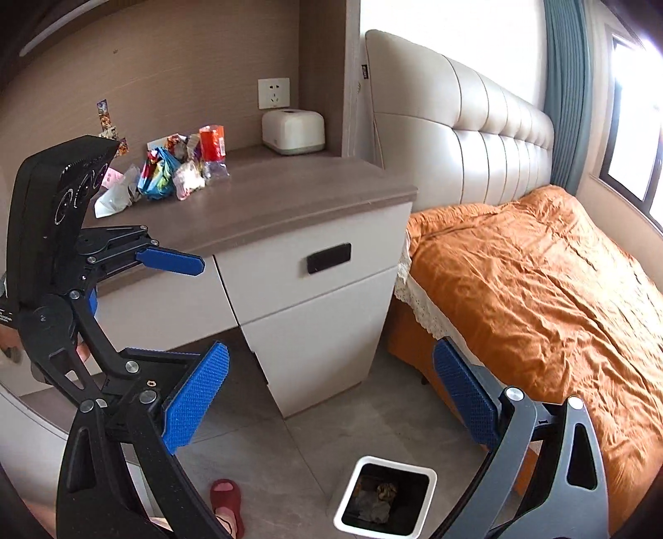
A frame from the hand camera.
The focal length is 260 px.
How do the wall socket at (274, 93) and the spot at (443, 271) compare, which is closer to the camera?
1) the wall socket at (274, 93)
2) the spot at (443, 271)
1
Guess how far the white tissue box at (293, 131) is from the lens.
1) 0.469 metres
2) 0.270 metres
1
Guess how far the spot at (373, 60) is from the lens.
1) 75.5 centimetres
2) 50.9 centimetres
2
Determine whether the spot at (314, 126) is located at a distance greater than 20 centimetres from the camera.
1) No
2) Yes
2
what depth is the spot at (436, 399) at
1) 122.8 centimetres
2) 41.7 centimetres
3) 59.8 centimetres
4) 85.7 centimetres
4
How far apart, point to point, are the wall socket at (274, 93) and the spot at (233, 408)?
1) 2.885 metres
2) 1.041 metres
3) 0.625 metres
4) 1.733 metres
2
